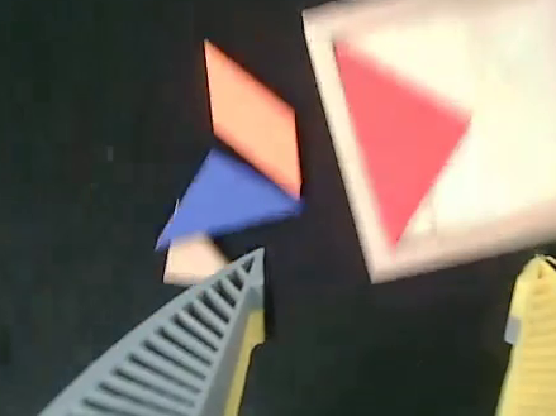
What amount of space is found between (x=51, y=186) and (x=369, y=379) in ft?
0.564

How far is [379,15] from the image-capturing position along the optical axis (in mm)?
240

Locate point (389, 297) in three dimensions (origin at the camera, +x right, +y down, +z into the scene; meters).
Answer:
(0.052, 0.042, 0.265)

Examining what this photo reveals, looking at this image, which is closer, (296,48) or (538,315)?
(538,315)

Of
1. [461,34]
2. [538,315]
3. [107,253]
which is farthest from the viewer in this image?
[107,253]

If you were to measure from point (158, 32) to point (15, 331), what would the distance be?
0.510ft

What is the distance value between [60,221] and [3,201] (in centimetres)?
2.7

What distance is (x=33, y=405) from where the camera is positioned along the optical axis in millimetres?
289

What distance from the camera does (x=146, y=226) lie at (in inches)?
10.52

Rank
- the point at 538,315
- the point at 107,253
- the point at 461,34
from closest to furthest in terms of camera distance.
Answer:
the point at 538,315 → the point at 461,34 → the point at 107,253

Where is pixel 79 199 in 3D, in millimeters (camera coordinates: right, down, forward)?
(-90, -4, 267)

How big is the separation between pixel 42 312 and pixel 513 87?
0.239 m

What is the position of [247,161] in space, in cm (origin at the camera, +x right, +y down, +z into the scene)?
(-1.4, -2.1, 25.5)

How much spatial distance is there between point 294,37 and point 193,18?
4.5cm

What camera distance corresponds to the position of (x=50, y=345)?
0.924 ft

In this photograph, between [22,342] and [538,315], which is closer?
[538,315]

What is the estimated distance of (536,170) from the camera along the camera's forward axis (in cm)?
25.1

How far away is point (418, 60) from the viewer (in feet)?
0.805

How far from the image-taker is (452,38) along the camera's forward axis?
243mm

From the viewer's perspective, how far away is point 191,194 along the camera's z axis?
25.4cm

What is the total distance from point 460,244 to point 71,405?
205 millimetres

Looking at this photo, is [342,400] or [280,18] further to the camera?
[342,400]

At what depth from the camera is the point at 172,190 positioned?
263mm
